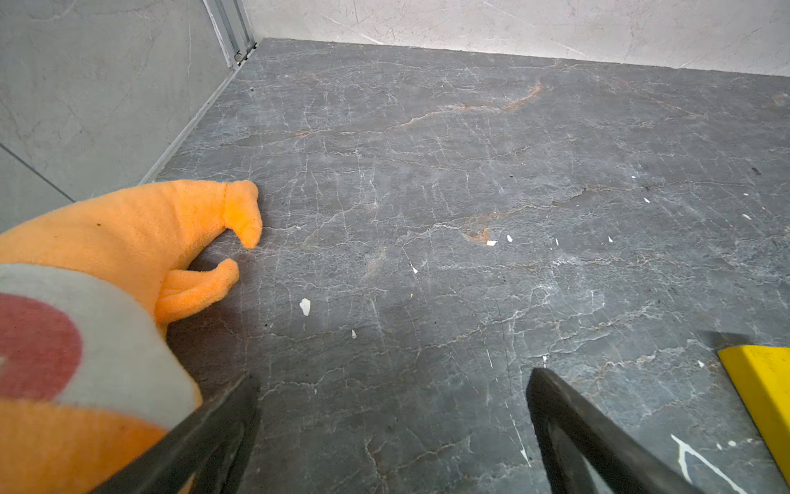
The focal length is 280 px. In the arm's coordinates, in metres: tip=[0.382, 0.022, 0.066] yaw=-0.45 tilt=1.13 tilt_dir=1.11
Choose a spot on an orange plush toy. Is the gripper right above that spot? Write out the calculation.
Orange plush toy: pixel (106, 257)
Going straight down, the gripper lands at: (392, 415)
Error right in the image ~ -0.125 m
Error up in the image ~ 0.050 m
Image right, in the arm's axes = (cos(yaw), sin(yaw)) = (cos(-0.45), sin(-0.45)) = (0.900, -0.435)
Image up, in the arm's axes = (-sin(yaw), cos(yaw)) = (0.435, 0.900)
Move = error right * image right + error up * image up = -0.125 * (0.900, -0.435) + 0.050 * (0.435, 0.900) = (-0.091, 0.099) m
Goal = tip + move = (0.382, 0.022) + (-0.091, 0.099) = (0.291, 0.121) m
Length of the move = sqrt((-0.091)**2 + 0.099**2) = 0.134 m
Lined up (within 0.02 m)? 0.134 >= 0.02, so no
